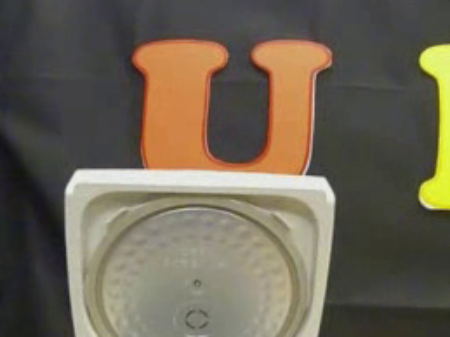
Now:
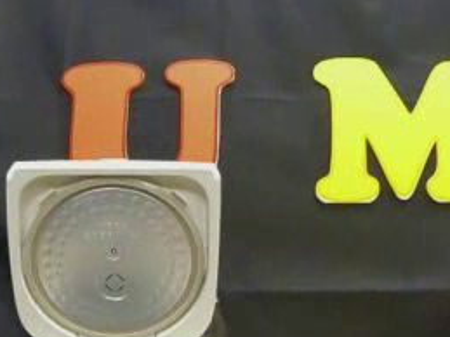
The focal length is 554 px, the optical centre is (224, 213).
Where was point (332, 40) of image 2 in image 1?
[441, 24]
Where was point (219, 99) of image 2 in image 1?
[314, 86]
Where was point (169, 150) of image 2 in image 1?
[256, 143]
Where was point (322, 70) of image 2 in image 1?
[429, 57]
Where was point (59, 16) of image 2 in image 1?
out of view
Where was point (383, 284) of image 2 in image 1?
out of view
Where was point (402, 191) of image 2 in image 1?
out of view
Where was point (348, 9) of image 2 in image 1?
out of view
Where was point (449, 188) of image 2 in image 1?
out of view
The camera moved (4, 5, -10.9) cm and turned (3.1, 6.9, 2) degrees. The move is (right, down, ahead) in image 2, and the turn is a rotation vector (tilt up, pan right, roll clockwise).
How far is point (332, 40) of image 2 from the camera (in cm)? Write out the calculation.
In image 1: (441, 24)
Lens distortion: too large to triangulate
Estimated depth ~ 93.6 cm
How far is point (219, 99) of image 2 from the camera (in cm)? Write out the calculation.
In image 1: (314, 86)
Lens distortion: too large to triangulate
Estimated depth ~ 94.4 cm
